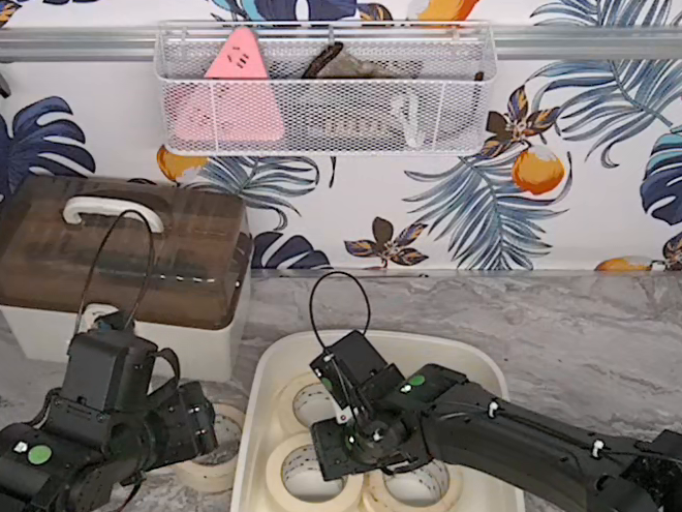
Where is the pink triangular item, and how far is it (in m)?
(236, 106), 0.886 m
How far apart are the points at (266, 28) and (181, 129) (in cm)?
17.1
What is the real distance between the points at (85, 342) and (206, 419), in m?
0.166
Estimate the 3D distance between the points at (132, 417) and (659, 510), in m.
0.410
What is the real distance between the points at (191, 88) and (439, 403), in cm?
52.4
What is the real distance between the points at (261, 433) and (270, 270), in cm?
35.8
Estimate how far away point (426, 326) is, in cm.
116.8
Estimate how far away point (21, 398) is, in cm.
108.3
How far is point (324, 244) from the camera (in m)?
1.223
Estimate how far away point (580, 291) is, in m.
1.217
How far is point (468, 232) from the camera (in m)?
1.205
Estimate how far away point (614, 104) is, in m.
1.024
